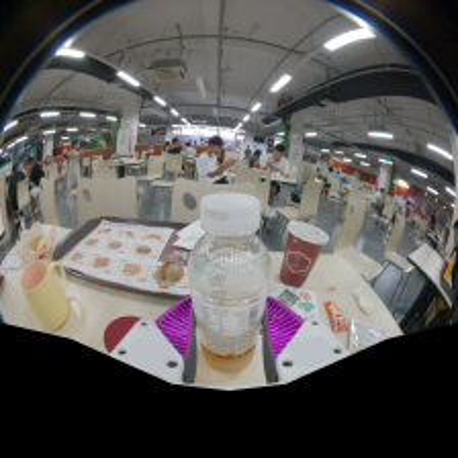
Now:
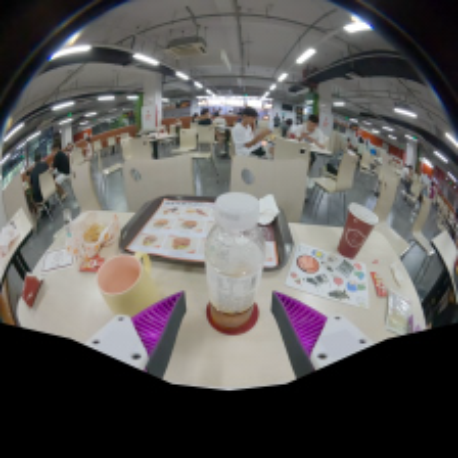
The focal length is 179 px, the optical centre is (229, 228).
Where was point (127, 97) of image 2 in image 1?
[107, 117]
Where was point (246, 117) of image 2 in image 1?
[212, 146]
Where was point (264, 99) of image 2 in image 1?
[237, 130]
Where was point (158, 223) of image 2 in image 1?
[89, 242]
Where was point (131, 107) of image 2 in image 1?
[109, 129]
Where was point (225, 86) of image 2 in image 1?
[201, 116]
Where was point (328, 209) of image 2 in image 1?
hidden
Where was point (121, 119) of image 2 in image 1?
[99, 140]
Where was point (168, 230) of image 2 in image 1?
[95, 248]
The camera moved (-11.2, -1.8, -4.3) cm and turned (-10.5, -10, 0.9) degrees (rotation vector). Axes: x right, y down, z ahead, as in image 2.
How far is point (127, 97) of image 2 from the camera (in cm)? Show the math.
Same point in image 1: (107, 117)
Lens distortion: too large to triangulate
Depth by eye: about 488.6 cm
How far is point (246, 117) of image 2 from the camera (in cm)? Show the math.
Same point in image 1: (212, 146)
Lens distortion: too large to triangulate
Depth by eye: about 210.5 cm
